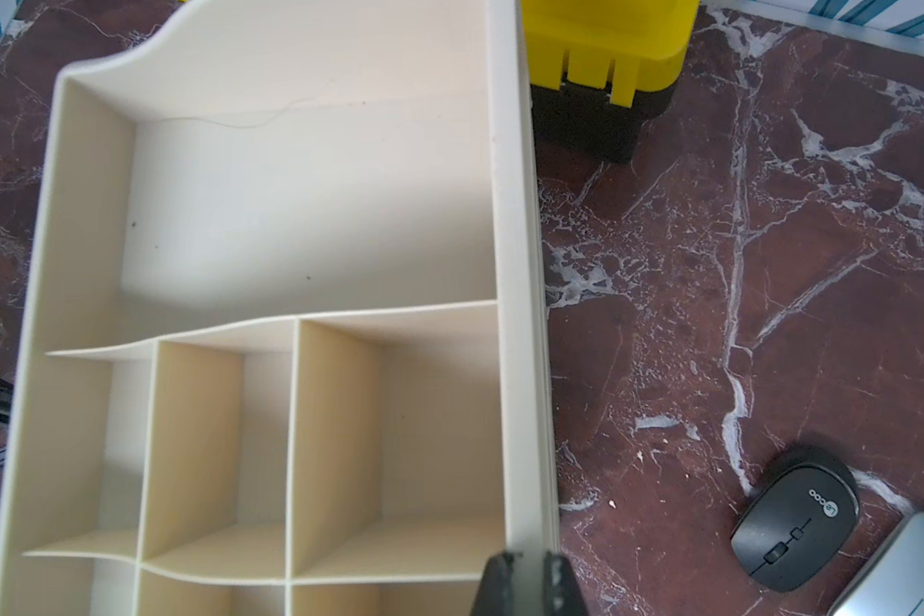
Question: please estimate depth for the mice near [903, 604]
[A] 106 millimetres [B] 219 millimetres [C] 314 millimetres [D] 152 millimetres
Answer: [C] 314 millimetres

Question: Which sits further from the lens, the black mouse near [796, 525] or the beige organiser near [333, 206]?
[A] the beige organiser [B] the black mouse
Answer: [B] the black mouse

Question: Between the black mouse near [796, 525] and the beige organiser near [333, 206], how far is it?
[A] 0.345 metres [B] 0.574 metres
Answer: [A] 0.345 metres

